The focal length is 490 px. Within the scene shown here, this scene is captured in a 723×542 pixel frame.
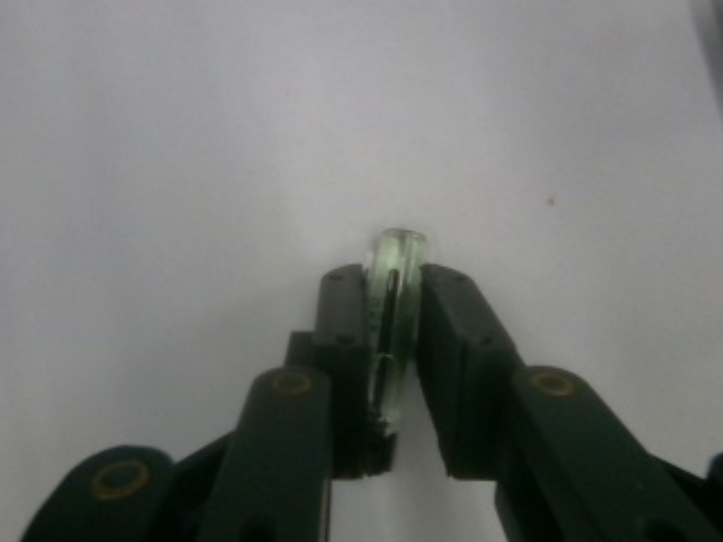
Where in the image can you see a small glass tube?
(394, 265)

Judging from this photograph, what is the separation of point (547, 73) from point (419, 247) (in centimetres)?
5.1

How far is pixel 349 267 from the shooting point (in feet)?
0.36

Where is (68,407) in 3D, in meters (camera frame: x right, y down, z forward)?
(-0.067, 0.031, 0.109)

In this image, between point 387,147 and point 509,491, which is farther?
point 387,147

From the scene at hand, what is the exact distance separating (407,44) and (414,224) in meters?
0.04

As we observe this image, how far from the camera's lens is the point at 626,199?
0.372ft

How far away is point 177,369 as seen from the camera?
110 millimetres

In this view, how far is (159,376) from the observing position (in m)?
0.11

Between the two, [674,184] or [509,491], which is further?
[674,184]

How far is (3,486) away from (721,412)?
0.16m

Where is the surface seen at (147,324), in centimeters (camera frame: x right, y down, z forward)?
(-4.9, 1.2, 11.0)

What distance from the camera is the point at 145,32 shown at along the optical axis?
4.49 inches

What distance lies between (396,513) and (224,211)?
0.256ft

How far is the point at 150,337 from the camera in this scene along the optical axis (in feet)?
0.36

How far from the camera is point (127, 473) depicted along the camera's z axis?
0.06m

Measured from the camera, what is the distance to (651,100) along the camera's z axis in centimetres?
11.5
